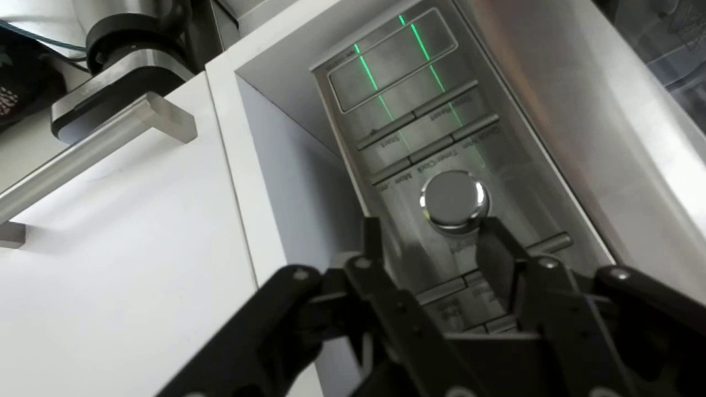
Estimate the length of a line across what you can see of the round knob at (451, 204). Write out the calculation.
True size ≈ 2.7 cm
Edges: (432, 224), (476, 179)
Size in the image = √((476 - 432)² + (224 - 179)²) = 63 px
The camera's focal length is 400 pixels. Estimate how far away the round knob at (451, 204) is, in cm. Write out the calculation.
Distance from the camera = focal length × true size / size in the image = 400 × 2.7 / 63 = 17.1 cm
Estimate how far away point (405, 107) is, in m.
0.214
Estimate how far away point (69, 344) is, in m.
0.249
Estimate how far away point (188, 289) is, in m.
0.225
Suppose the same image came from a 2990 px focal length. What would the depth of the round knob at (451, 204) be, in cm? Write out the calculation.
Distance from the camera = focal length × true size / size in the image = 2990 × 2.7 / 63 = 128.1 cm
